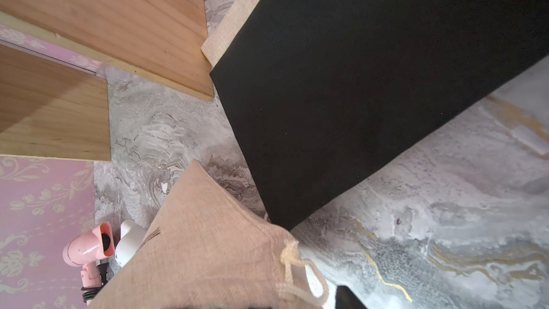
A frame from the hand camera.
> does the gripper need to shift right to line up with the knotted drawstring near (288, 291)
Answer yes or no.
Yes
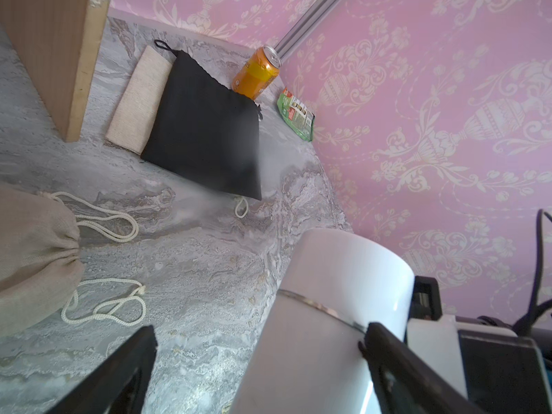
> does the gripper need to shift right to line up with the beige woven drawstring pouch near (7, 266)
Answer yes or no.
No
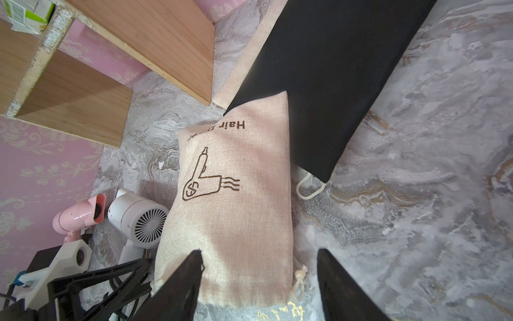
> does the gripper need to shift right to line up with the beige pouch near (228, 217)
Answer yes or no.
No
